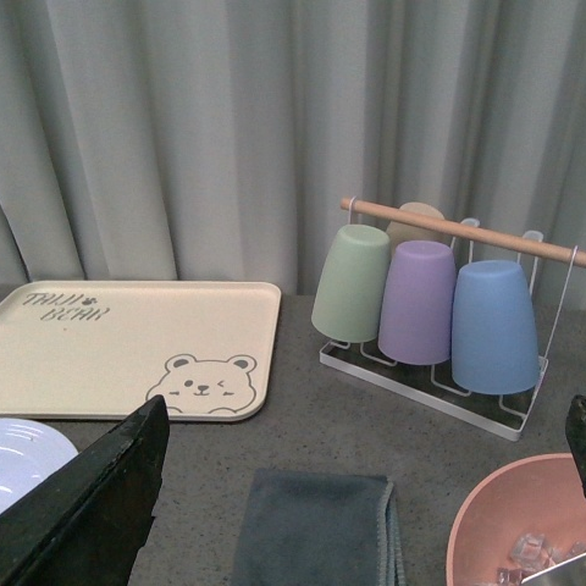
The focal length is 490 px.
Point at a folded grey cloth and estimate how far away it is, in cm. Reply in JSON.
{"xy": [318, 532], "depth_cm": 37.2}
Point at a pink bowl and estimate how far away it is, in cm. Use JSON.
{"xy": [501, 519], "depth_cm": 31.4}
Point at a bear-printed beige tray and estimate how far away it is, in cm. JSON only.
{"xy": [86, 348], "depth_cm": 59.0}
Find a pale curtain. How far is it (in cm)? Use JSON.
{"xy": [231, 122], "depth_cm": 58.0}
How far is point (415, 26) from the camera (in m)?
0.564
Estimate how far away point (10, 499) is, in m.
0.404
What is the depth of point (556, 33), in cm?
53.3
